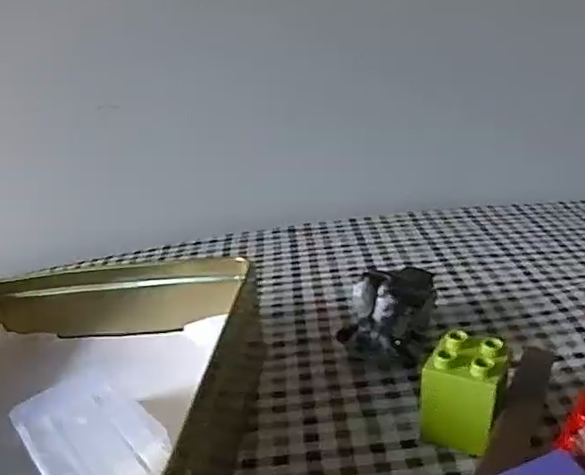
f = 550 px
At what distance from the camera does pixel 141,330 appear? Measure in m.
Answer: Its depth is about 0.303 m.
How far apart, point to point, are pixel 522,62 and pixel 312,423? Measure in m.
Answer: Roughly 0.381 m.
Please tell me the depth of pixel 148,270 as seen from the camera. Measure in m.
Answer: Maybe 0.291 m.
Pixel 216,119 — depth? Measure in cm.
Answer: Somewhere near 45.6 cm.
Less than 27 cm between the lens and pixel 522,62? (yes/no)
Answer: no
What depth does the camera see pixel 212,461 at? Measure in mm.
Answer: 174 mm or so.
